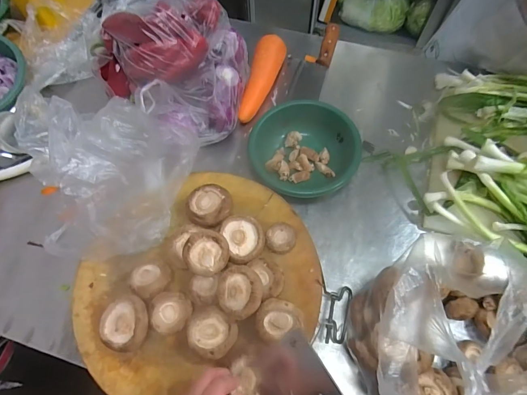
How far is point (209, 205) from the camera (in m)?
0.501
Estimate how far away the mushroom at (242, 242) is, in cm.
49.9
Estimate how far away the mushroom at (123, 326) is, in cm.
44.1
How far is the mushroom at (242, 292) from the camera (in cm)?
44.1
